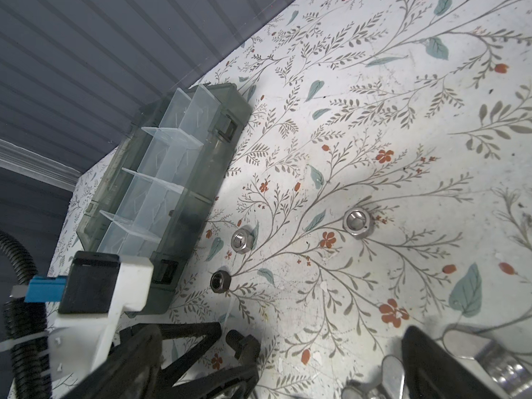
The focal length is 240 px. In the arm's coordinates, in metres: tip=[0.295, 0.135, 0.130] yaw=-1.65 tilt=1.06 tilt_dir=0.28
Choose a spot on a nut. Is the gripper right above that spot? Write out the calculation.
Nut: pixel (242, 238)
Where the gripper would land: (363, 337)
Gap right in the picture ~ -0.122 m
Gap up in the picture ~ 0.097 m
Picture right, in the arm's axes = (cos(yaw), sin(yaw)) = (cos(-1.65), sin(-1.65)) = (-0.079, -0.997)
Picture up, in the arm's axes = (-sin(yaw), cos(yaw)) = (0.997, -0.079)
Move = gap right * picture right + gap up * picture up = -0.122 * (-0.079, -0.997) + 0.097 * (0.997, -0.079) = (0.106, 0.114) m
New position = tip + move = (0.295, 0.135) + (0.106, 0.114) = (0.401, 0.249) m
Distance to move = sqrt(0.106**2 + 0.114**2) = 0.156 m
Lined up (within 0.02 m)? 0.156 >= 0.02, so no
